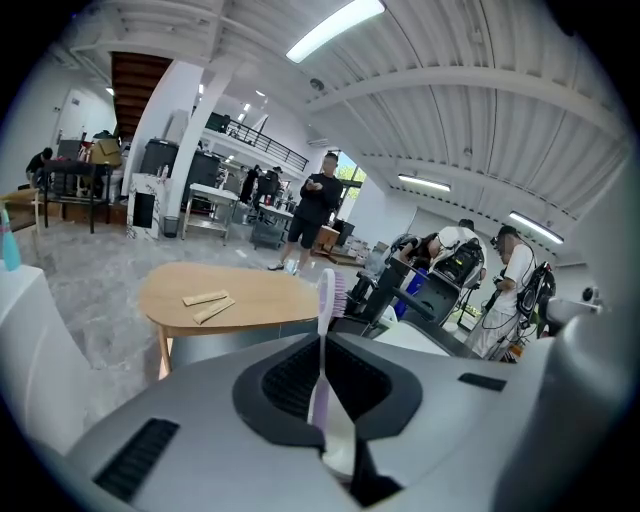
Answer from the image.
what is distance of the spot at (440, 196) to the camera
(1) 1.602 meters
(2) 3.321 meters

2

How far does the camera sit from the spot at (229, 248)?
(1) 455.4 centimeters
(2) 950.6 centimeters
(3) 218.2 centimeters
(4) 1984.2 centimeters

3

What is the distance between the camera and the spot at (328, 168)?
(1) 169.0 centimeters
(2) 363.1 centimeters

1

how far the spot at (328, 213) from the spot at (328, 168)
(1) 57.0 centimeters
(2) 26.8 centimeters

1

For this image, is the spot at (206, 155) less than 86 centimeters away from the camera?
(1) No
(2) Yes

1

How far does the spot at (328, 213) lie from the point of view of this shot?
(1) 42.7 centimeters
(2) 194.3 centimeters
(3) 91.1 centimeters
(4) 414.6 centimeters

2

